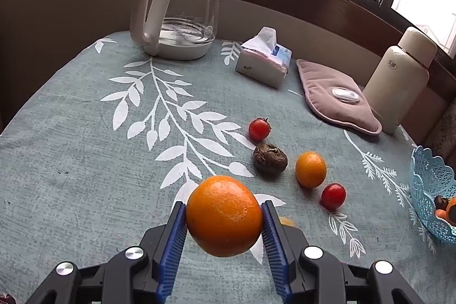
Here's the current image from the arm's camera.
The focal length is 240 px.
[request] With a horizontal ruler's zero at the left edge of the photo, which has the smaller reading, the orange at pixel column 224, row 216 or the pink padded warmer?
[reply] The orange.
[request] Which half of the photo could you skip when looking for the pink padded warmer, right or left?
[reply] Left.
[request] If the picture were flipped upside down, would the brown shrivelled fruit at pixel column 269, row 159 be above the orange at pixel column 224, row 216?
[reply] No.
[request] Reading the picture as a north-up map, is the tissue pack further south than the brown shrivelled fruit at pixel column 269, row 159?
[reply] No.
